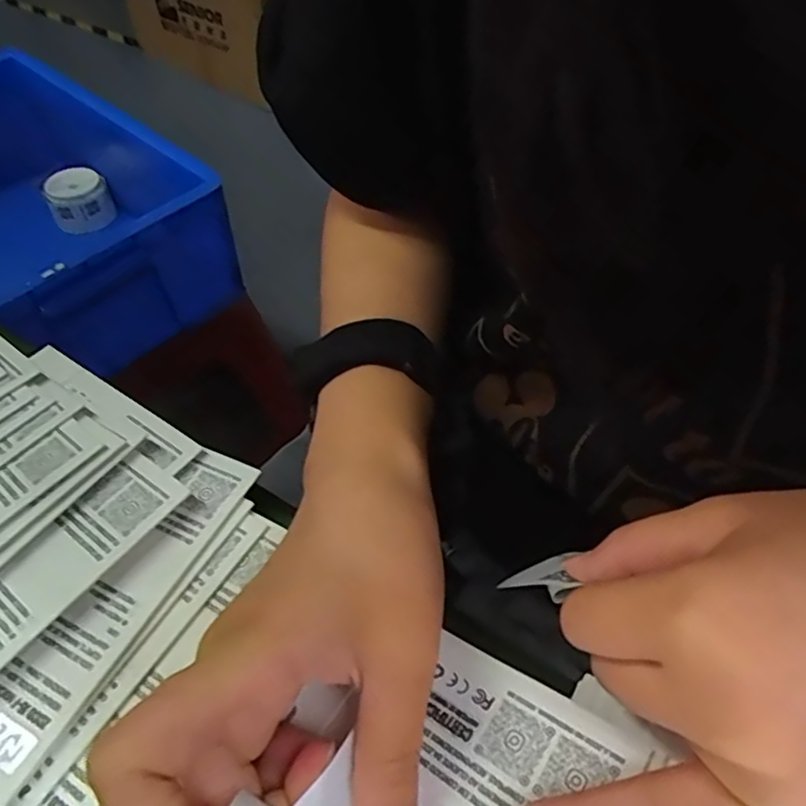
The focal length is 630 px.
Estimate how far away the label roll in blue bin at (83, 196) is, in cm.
76.2
